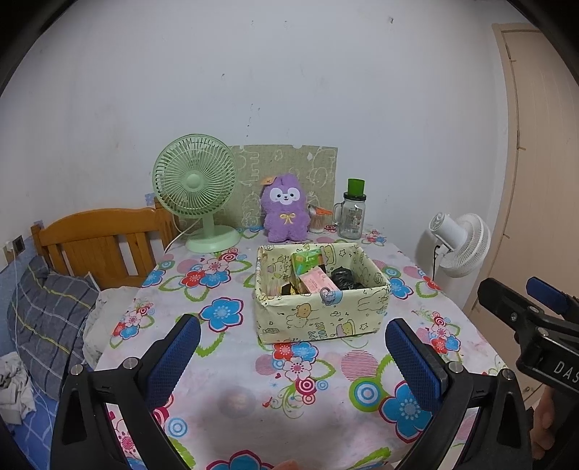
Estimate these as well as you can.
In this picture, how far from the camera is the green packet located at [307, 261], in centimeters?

~39.4 cm

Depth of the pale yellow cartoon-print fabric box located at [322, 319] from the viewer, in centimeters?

~30.4 cm

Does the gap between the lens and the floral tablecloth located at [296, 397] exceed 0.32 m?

no

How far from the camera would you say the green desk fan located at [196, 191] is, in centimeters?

~47.9 cm

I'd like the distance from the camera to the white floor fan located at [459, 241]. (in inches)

~27.7 in

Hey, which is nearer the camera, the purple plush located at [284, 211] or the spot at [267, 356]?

the spot at [267, 356]

